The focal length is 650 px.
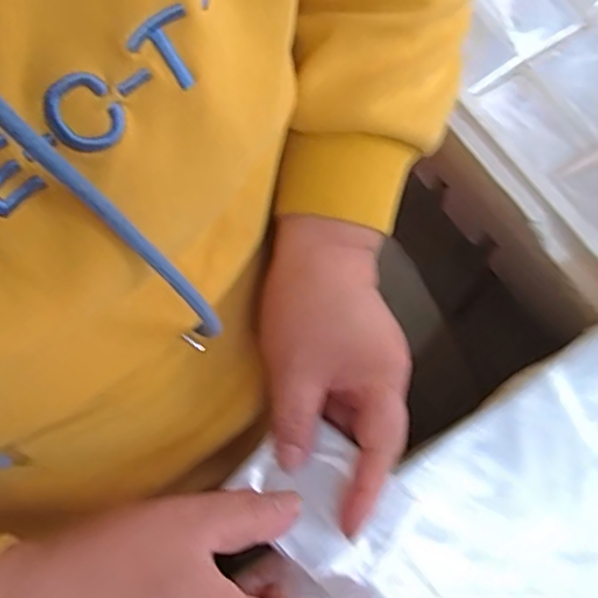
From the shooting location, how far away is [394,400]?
0.323m

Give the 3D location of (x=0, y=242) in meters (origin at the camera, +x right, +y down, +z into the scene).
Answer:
(-0.095, -0.018, 0.206)

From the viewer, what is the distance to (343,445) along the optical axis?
0.343 meters

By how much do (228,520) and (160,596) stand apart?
0.046 metres

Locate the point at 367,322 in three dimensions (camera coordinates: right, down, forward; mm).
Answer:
(34, 11, 318)

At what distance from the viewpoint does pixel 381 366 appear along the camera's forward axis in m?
0.318

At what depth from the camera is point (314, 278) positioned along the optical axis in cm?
32.0

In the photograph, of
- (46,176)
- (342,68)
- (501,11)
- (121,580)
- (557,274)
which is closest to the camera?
(46,176)

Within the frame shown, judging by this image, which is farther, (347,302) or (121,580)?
(347,302)

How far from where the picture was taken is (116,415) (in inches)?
13.09

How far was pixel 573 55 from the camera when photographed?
511 millimetres

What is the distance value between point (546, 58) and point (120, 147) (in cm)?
42.6

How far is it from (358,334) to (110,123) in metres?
0.162

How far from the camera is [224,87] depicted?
214 mm

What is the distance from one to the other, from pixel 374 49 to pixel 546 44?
0.918ft

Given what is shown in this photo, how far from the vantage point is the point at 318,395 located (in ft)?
1.059

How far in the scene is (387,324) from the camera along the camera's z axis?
1.069 feet

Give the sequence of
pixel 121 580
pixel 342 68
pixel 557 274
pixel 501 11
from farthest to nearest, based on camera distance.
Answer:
pixel 501 11
pixel 557 274
pixel 342 68
pixel 121 580

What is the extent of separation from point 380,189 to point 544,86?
25.5 cm

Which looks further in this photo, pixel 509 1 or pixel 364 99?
pixel 509 1

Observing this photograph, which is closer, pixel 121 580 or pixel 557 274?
pixel 121 580

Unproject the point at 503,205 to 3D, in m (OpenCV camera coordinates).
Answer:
(0.152, -0.069, 0.482)

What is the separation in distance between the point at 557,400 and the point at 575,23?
1.116 feet
